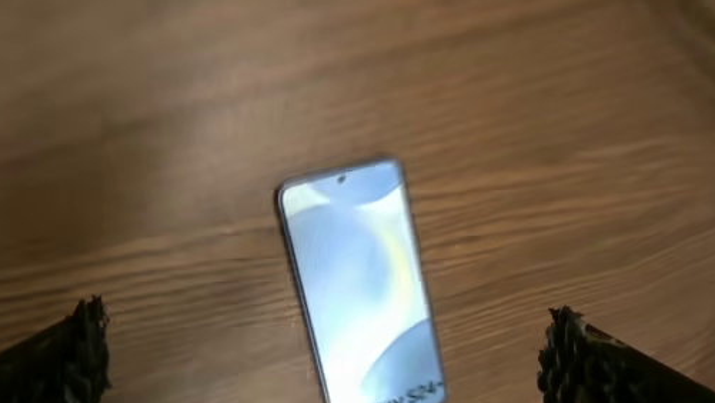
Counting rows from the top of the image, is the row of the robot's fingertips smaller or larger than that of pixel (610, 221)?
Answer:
Larger.
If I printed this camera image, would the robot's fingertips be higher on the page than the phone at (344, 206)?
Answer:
No.
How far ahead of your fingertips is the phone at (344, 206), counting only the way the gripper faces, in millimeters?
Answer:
Approximately 156 millimeters.
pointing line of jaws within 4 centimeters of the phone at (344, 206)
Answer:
no
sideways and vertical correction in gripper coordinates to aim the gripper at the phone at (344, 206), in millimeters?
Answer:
Right 8 millimeters, then down 59 millimeters.
